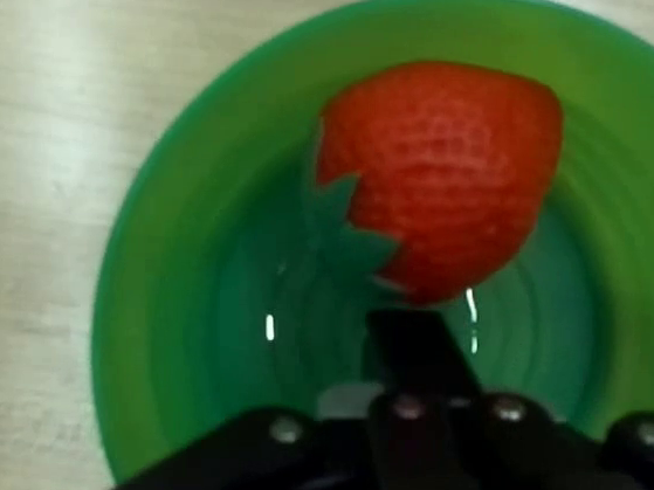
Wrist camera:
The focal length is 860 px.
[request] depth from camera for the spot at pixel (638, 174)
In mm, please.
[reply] 172
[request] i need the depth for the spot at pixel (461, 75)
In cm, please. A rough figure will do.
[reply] 15
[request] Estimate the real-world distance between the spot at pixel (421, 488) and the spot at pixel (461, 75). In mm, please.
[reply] 81
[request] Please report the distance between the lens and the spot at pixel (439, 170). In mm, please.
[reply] 148
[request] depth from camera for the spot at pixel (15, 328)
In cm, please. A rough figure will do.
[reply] 18
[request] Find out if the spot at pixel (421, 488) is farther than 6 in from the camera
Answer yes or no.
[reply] No
